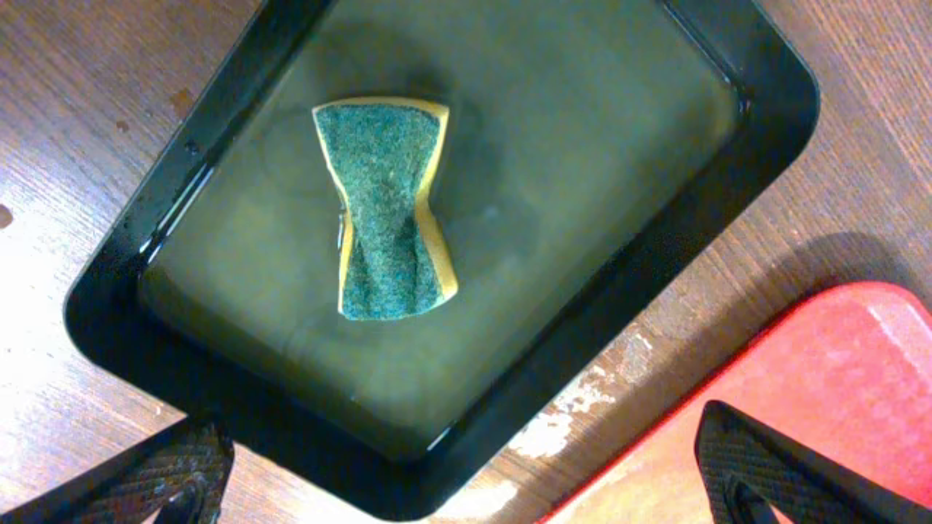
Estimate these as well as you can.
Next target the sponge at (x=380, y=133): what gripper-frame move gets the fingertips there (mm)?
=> left: 32, up: 38, forward: 113
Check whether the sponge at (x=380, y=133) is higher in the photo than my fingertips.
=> yes
